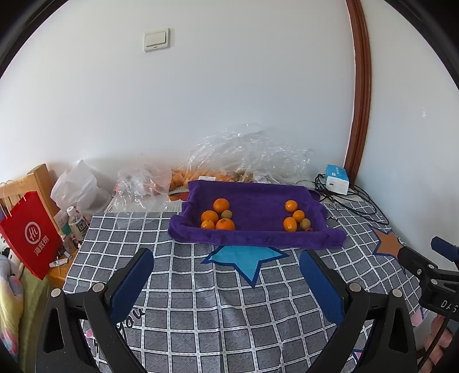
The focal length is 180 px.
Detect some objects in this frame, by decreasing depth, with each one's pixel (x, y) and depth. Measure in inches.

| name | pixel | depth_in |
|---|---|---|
| clear plastic bag | [244, 152] | 22.9 |
| orange fruit | [177, 179] | 22.3 |
| blue and white box | [337, 181] | 21.1 |
| clear plastic bag | [143, 188] | 18.2 |
| purple cloth tray | [258, 210] | 18.1 |
| orange fruit | [291, 206] | 17.4 |
| orange fruit | [220, 205] | 17.1 |
| brown round fruit | [226, 214] | 16.6 |
| orange fruit | [298, 215] | 16.1 |
| orange fruit | [212, 215] | 15.7 |
| brown round fruit | [305, 223] | 15.2 |
| orange fruit | [290, 224] | 15.1 |
| orange fruit | [206, 224] | 14.5 |
| orange fruit | [223, 224] | 14.4 |

